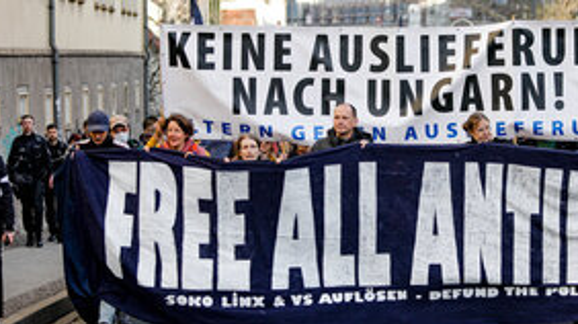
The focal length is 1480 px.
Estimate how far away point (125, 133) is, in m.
13.64
